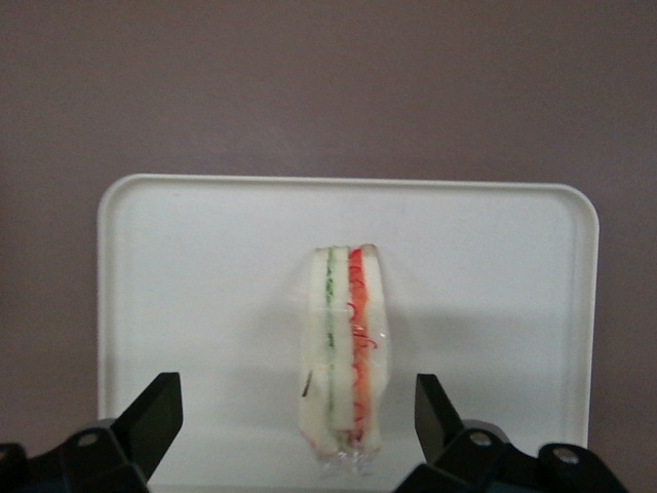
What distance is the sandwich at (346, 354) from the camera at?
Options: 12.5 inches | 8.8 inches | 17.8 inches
8.8 inches

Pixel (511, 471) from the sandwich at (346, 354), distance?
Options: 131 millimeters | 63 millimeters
131 millimeters

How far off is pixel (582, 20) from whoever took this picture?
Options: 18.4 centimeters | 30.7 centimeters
30.7 centimeters

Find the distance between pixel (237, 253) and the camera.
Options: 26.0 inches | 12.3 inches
12.3 inches

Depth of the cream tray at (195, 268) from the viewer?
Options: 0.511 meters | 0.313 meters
0.313 meters

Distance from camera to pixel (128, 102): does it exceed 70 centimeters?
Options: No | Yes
No

